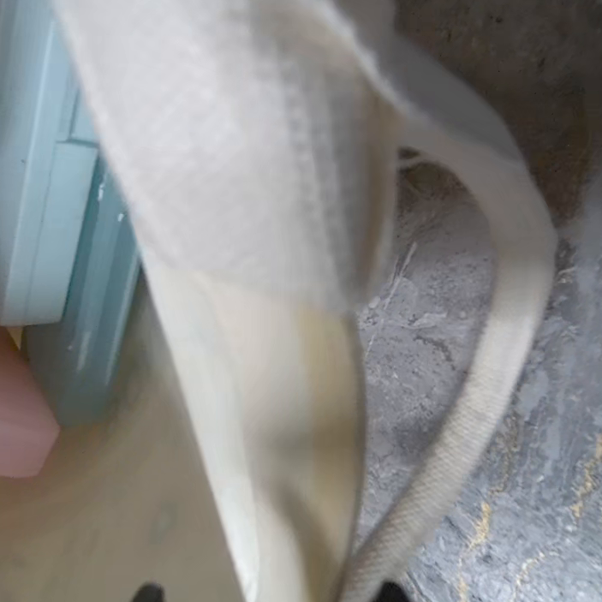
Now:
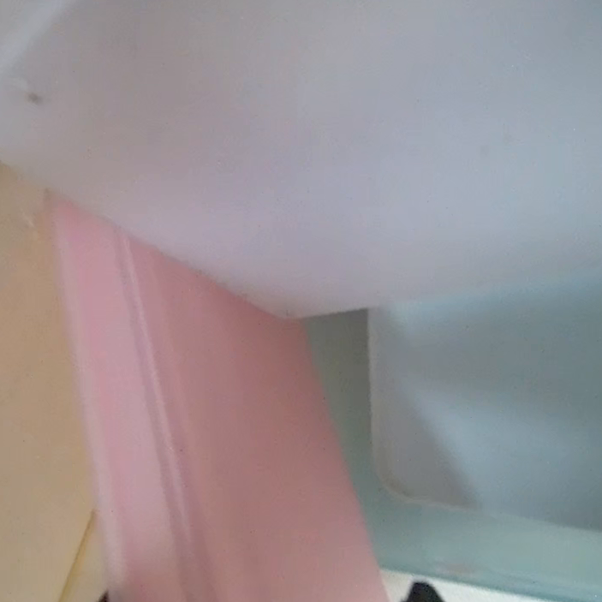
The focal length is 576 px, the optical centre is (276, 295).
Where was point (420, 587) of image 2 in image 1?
on the gripper
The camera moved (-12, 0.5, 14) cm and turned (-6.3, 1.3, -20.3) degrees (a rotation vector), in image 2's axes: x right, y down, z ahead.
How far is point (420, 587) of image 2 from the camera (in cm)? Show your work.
Same point in image 1: it moves with the camera, so can't triangulate
Depth ≈ 9.1 cm
